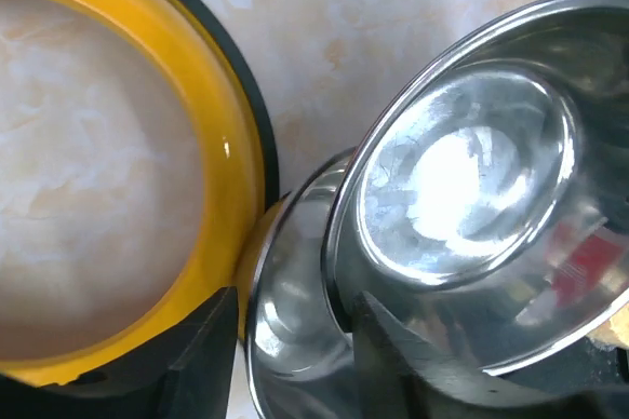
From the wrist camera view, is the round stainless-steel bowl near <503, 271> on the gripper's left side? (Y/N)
N

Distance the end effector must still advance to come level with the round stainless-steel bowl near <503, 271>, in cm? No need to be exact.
about 3 centimeters

